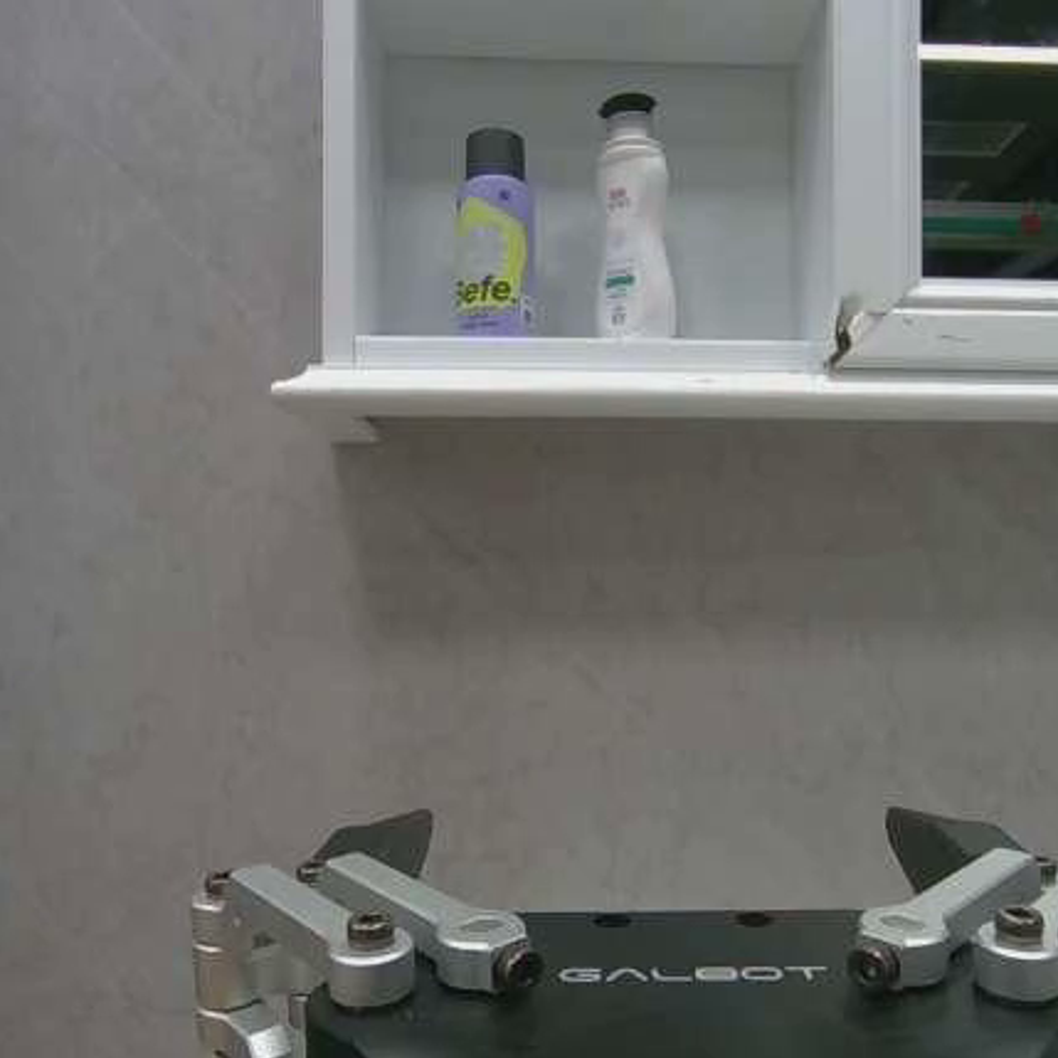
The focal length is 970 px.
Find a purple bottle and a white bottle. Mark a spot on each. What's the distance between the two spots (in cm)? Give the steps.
Purple bottle: pixel (489, 235), depth ≈ 53.5 cm
White bottle: pixel (632, 186), depth ≈ 54.7 cm
Gap in the image plane ≈ 8.6 cm
Depth gap = 54.7 − 53.5 = 1.2 cm
Distance = √(gap in the image plane² + depth gap²) = √(8.6² + 1.2²) = 8.7 cm
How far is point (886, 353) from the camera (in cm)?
51.8
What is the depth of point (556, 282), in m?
0.626
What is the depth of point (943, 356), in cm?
51.9
